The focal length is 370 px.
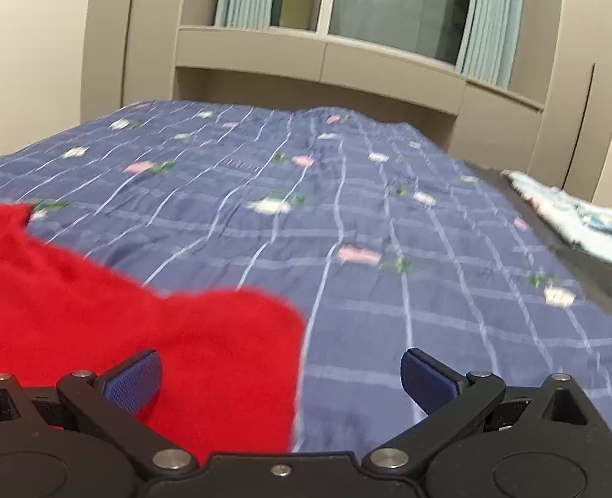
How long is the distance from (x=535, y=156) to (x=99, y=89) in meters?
2.24

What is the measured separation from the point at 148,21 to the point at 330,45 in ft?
2.83

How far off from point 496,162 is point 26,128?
7.206 ft

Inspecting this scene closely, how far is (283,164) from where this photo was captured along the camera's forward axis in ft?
2.04

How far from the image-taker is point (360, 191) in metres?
0.52

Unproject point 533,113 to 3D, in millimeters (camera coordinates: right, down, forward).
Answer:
(1145, -680, 1511)

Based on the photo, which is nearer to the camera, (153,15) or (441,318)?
(441,318)

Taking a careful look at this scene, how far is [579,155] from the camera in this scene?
5.148ft

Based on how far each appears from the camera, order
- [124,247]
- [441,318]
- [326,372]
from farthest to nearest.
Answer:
[124,247] > [441,318] > [326,372]

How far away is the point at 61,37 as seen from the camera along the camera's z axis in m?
1.25

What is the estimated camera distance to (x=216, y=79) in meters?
1.75

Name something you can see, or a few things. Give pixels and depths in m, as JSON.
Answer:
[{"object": "light blue folded cloth", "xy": [584, 223], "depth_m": 0.791}, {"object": "bedspread", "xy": [376, 227], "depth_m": 0.413}]

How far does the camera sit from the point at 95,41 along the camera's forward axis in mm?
1427

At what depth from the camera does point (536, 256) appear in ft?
1.41

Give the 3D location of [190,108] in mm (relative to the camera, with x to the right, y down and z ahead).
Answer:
(-335, -417, 1005)

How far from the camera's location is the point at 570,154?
5.159 ft

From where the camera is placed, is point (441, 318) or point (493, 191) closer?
point (441, 318)

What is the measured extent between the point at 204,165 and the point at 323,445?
0.47 meters
